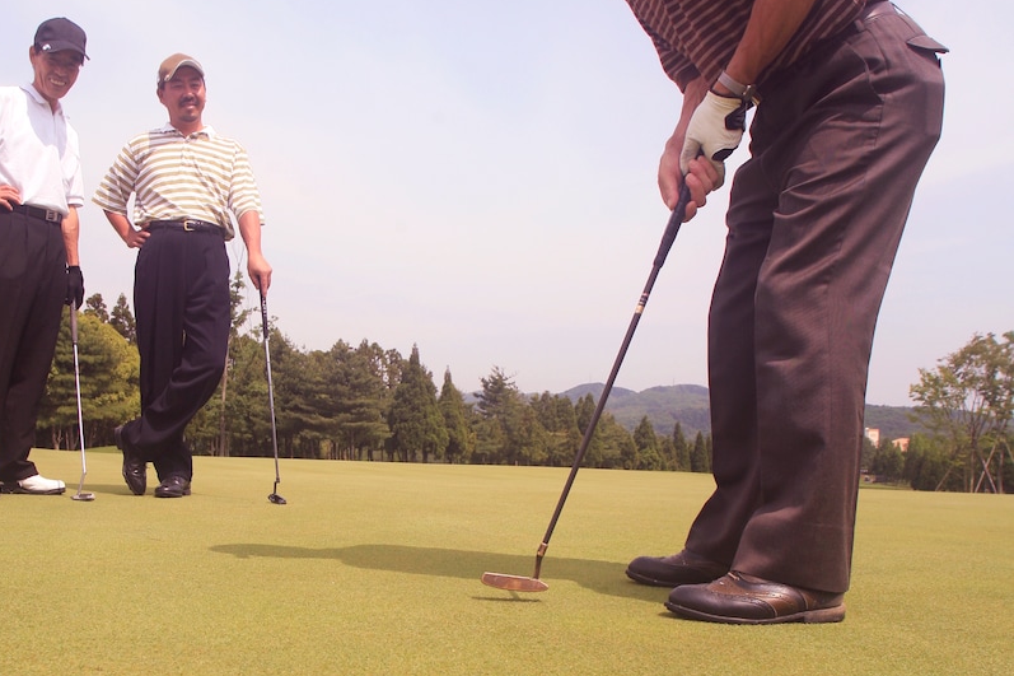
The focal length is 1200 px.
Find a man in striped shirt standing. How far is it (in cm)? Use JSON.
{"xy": [797, 178], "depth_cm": 194.5}
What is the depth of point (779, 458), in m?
1.925
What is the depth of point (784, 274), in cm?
192.6
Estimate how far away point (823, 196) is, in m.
1.903
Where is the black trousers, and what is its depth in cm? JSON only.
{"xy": [813, 295], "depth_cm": 191.1}
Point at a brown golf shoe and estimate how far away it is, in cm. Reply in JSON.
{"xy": [753, 601], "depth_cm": 186.1}
